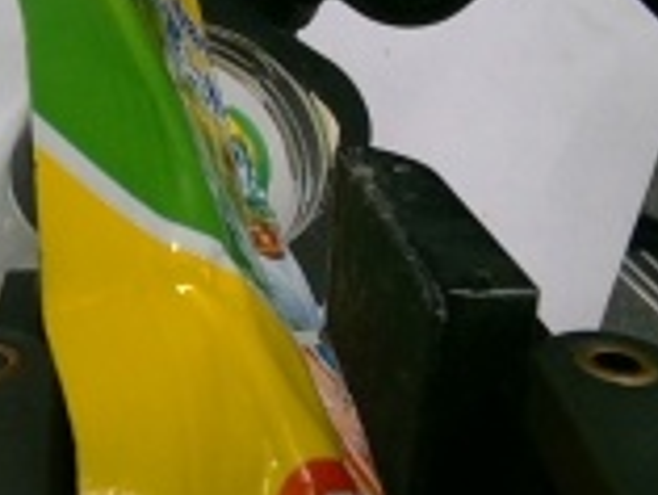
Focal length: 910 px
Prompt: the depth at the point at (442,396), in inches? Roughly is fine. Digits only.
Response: 3

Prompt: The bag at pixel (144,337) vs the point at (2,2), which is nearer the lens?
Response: bag at pixel (144,337)

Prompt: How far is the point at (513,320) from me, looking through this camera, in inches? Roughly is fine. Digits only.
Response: 3

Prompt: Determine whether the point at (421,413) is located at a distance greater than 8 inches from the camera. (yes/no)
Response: no

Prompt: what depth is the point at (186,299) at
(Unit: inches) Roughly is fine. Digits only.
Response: 3

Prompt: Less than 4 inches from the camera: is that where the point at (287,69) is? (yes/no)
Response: no

